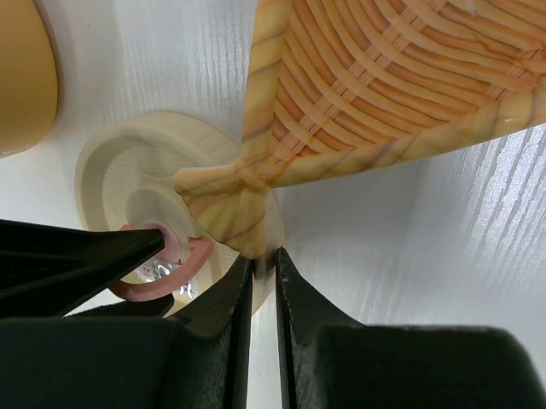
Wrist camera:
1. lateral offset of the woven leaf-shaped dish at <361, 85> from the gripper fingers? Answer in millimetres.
right 27mm
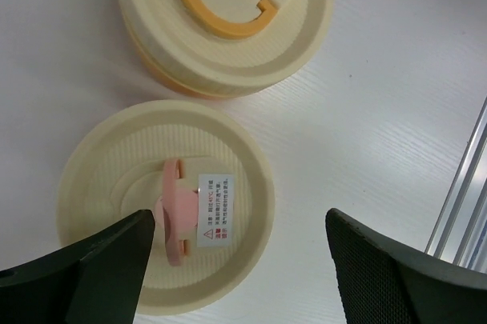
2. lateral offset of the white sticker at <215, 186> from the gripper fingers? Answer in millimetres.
left 11mm
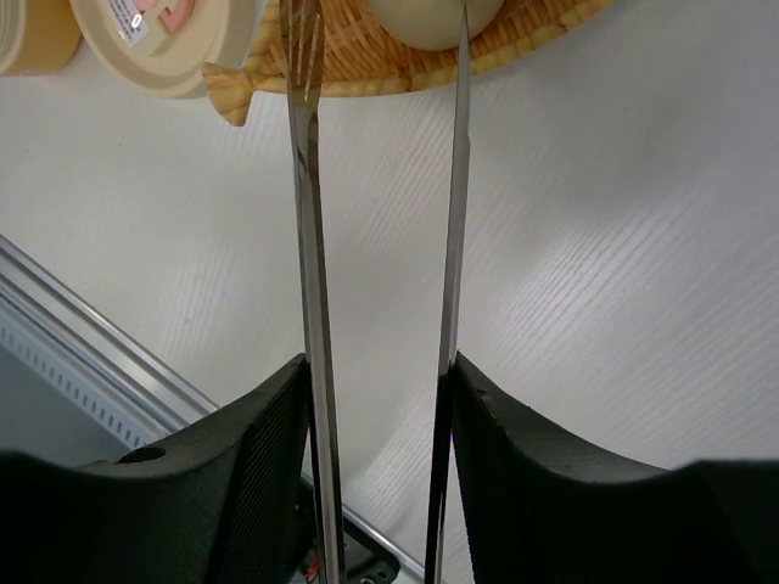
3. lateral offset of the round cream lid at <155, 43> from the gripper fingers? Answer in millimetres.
left 126mm
